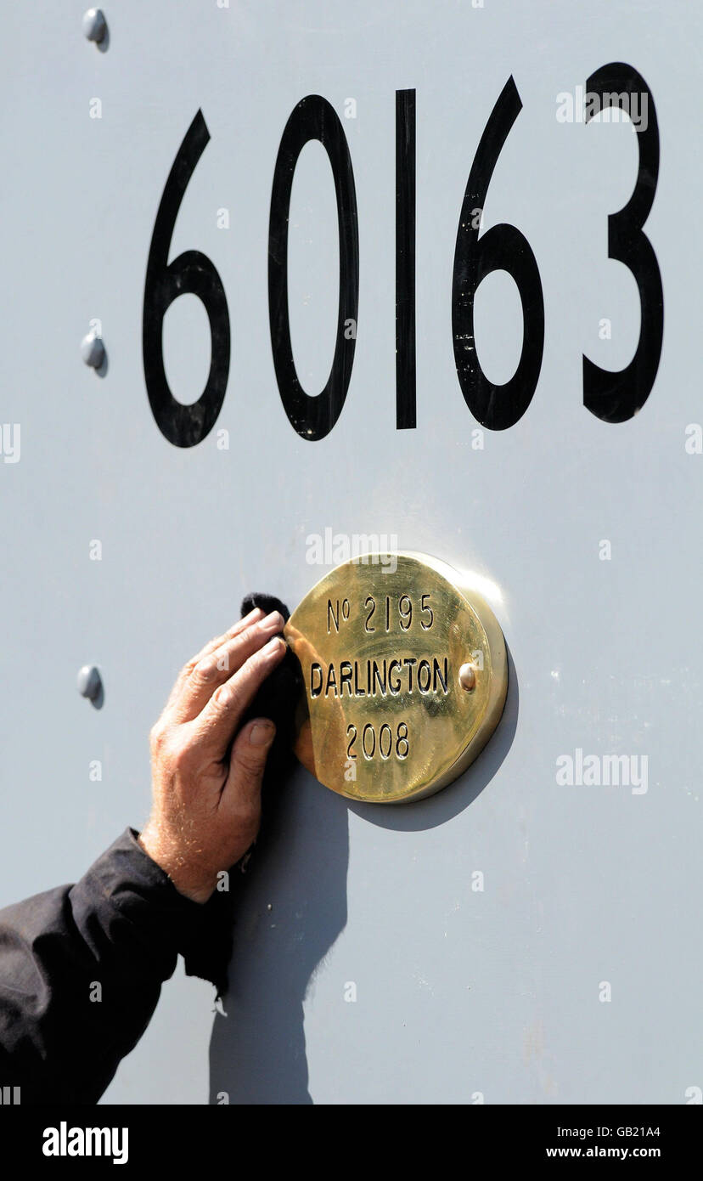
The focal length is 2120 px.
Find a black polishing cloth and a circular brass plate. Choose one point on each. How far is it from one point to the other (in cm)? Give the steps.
Black polishing cloth: at (279, 763), depth ≈ 143.5 cm
Circular brass plate: at (396, 675), depth ≈ 135.7 cm
Difference across the image ≈ 9.9 cm
Depth difference = 143.5 - 135.7 = 7.8 cm
Straight-line distance = √(difference across the image² + depth difference²) = √(9.9² + 7.8²) = 12.6 cm
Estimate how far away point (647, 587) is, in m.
1.249
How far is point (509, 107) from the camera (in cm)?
131.7
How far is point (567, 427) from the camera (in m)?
1.289
